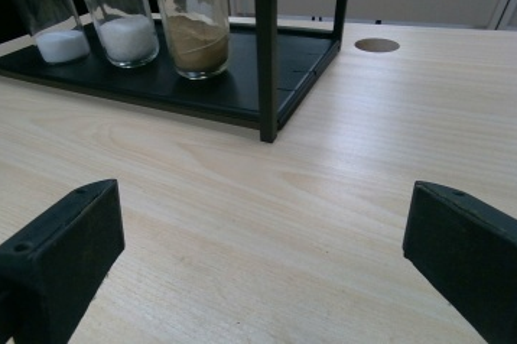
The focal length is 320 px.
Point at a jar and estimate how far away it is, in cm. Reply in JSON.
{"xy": [194, 15], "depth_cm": 25.7}
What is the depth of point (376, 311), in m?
0.134
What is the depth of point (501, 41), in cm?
34.7
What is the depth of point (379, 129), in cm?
23.6
